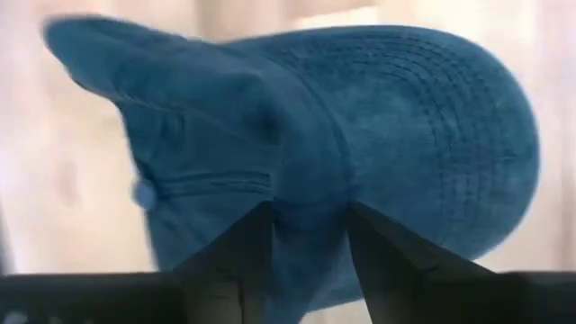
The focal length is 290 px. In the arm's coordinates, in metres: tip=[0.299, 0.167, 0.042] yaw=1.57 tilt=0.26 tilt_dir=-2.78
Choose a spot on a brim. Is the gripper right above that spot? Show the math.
Brim: pixel (450, 107)
Where the gripper would land: (314, 212)
Gap right in the image ~ 0.055 m
Gap up in the image ~ 0.039 m
Image right, in the arm's axes = (cos(yaw), sin(yaw)) = (cos(1.57), sin(1.57)) = (0.001, 1.000)
Image up, in the arm's axes = (-sin(yaw), cos(yaw)) = (-1.000, 0.001)
Move = gap right * image right + gap up * image up = 0.055 * (0.001, 1.000) + 0.039 * (-1.000, 0.001) = (-0.039, 0.055) m
Target = tip + move = (0.299, 0.167) + (-0.039, 0.055) = (0.260, 0.222) m
Length of the move = sqrt((-0.039)**2 + 0.055**2) = 0.067 m
Lined up (within 0.02 m)? 0.067 >= 0.02, so no
